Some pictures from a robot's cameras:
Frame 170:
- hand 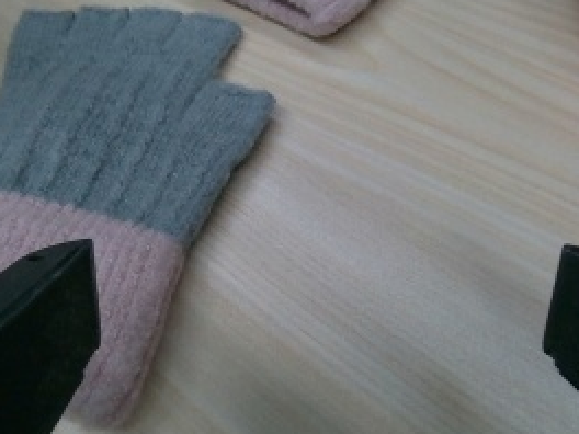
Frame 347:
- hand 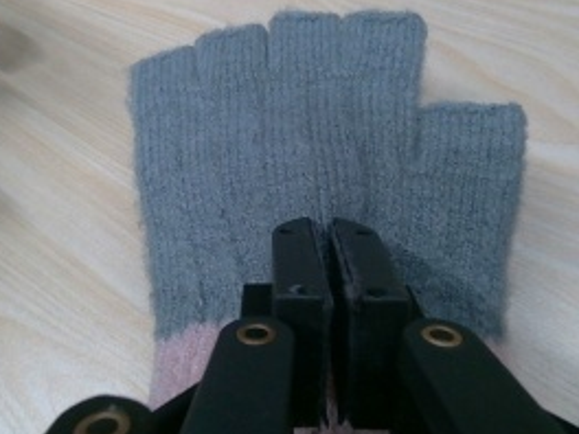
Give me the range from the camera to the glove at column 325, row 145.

5.1 inches

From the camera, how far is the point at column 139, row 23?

9.1 inches

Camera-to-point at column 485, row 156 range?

4.6 inches

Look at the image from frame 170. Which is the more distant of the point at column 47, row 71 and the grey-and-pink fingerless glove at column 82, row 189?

the point at column 47, row 71

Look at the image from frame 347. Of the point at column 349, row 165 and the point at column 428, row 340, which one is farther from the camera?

the point at column 349, row 165

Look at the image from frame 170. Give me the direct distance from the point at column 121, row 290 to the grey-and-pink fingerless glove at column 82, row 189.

1.5 inches

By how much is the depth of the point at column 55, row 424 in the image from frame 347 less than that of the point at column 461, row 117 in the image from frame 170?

4.5 inches

